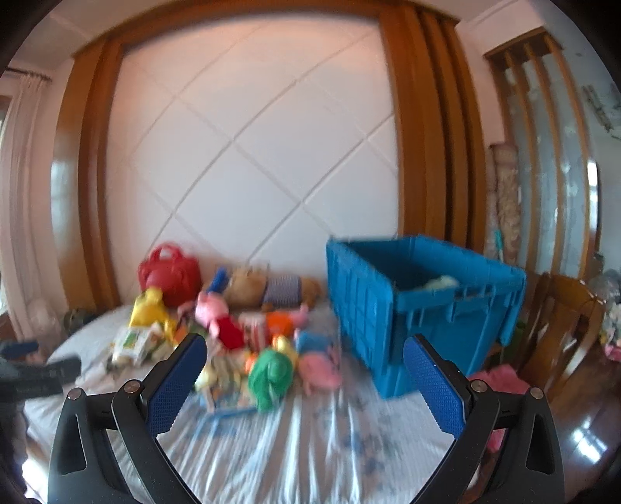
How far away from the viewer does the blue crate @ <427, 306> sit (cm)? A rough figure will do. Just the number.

37

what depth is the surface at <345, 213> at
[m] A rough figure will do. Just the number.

1.03

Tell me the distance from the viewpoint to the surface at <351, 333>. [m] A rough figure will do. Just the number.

0.56

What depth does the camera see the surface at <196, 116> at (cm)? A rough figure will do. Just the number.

86

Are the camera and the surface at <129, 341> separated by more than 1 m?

no

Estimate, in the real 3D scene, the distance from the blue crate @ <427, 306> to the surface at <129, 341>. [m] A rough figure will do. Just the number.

0.81

